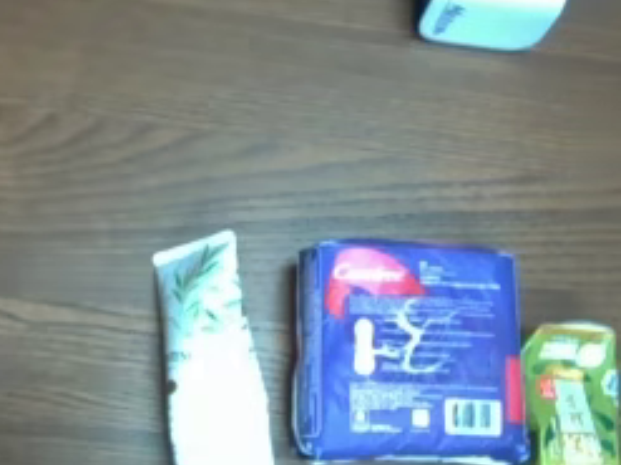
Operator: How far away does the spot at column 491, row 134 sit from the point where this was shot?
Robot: 57.9 cm
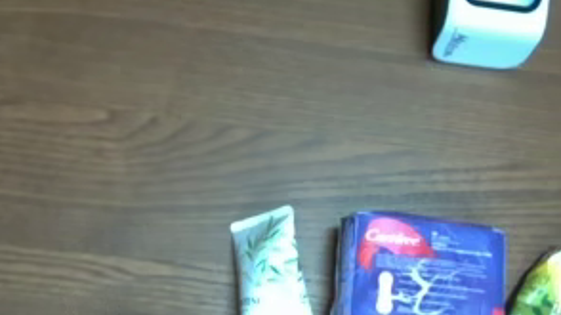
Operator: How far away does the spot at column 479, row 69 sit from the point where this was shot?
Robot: 58.3 cm
